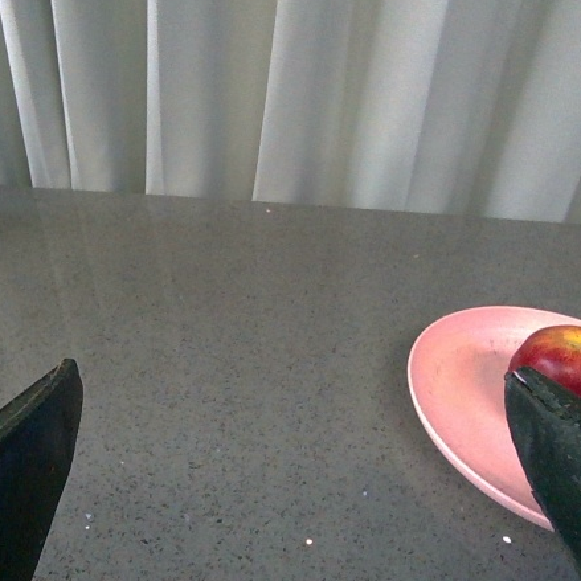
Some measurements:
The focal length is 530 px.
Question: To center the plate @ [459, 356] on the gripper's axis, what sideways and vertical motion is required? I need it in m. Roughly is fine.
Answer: To line the gripper up with the plate @ [459, 356] in its own frame, it should move 0.19 m to the right and 0.23 m down.

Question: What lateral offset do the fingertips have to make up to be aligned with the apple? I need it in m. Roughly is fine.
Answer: To line the gripper up with the apple, it needs to move 0.22 m to the right.

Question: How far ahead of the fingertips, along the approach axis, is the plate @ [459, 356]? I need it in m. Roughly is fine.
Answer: Along the gripper's pointing direction, the plate lies ahead of the fingertips by 0.29 m.

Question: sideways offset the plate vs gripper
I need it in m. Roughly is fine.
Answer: Relative to the jaws, the side-to-side position of the plate is 0.19 m to the right.

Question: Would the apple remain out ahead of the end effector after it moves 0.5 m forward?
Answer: No.

